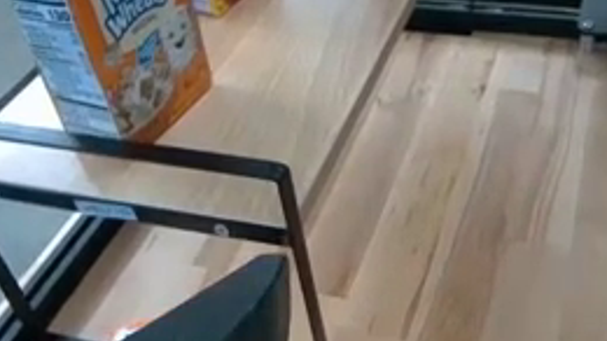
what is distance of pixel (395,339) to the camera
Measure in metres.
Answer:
0.464
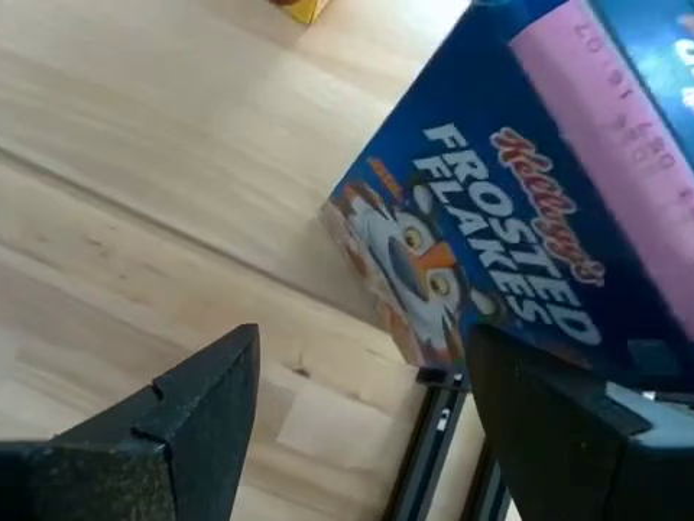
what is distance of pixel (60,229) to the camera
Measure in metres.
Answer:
0.296
